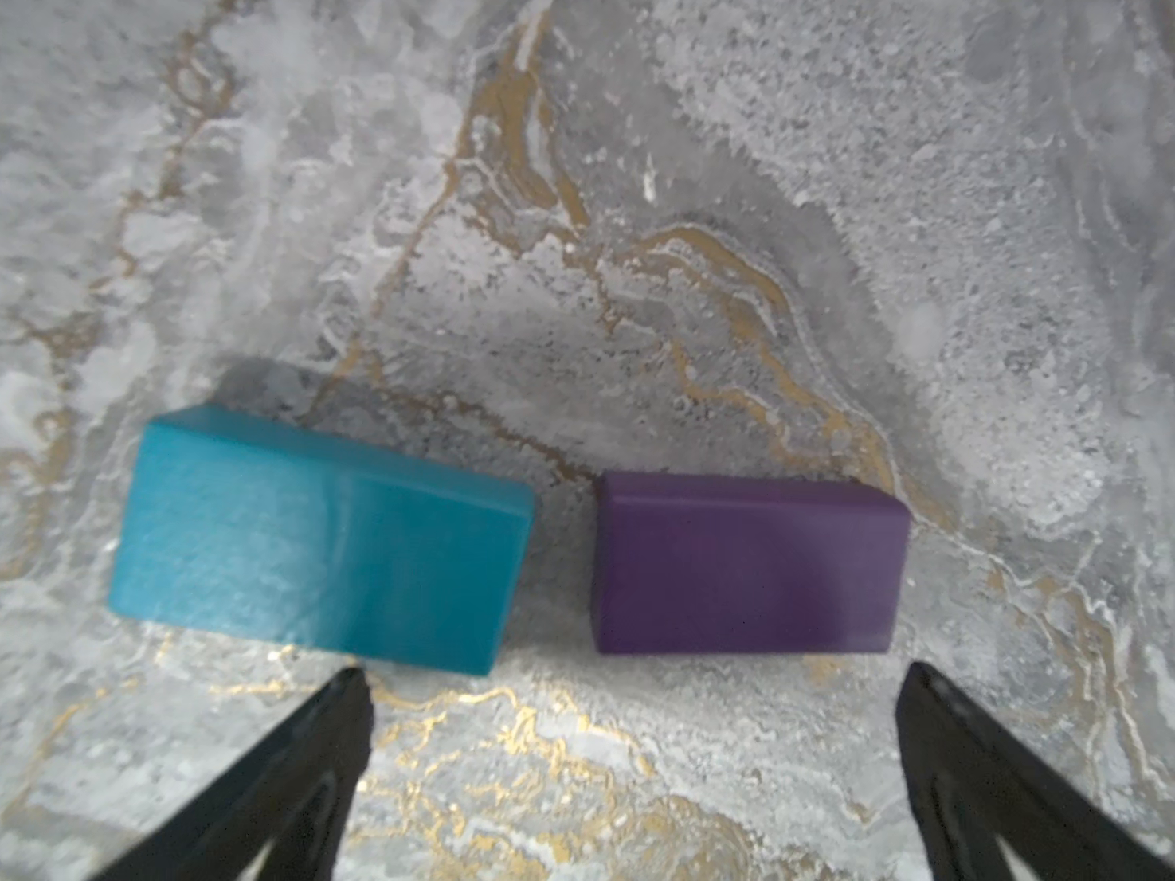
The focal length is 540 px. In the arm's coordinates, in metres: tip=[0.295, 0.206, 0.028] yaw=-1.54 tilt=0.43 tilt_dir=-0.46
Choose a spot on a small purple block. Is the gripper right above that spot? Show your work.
Small purple block: at (746, 563)
Where the gripper would land: (639, 677)
Gap right in the picture ≈ 0.021 m
Gap up in the picture ≈ 0.020 m
Picture right, in the arm's axes = (cos(yaw), sin(yaw)) = (cos(-1.54), sin(-1.54)) = (0.031, -1.000)
Picture up, in the arm's axes = (-sin(yaw), cos(yaw)) = (1.000, 0.031)
Move = gap right * picture right + gap up * picture up = 0.021 * (0.031, -1.000) + 0.020 * (1.000, 0.031) = (0.021, -0.020) m
Goal = tip + move = (0.295, 0.206) + (0.021, -0.020) = (0.316, 0.186) m
Distance to move = sqrt(0.021^2 + (-0.020)^2) = 0.029 m
Lined up (within 0.02 m)? 0.029 >= 0.02, so no
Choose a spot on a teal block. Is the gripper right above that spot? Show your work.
Teal block: at (315, 537)
Where the gripper would land: (639, 677)
Gap right in the picture ≈ -0.053 m
Gap up in the picture ≈ 0.030 m
Picture right, in the arm's axes = (cos(yaw), sin(yaw)) = (cos(-1.54), sin(-1.54)) = (0.031, -1.000)
Picture up, in the arm's axes = (-sin(yaw), cos(yaw)) = (1.000, 0.031)
Move = gap right * picture right + gap up * picture up = -0.053 * (0.031, -1.000) + 0.030 * (1.000, 0.031) = (0.028, 0.054) m
Goal = tip + move = (0.295, 0.206) + (0.028, 0.054) = (0.323, 0.260) m
Distance to move = sqrt(0.028^2 + 0.054^2) = 0.061 m
Lined up (within 0.02 m)? 0.061 >= 0.02, so no
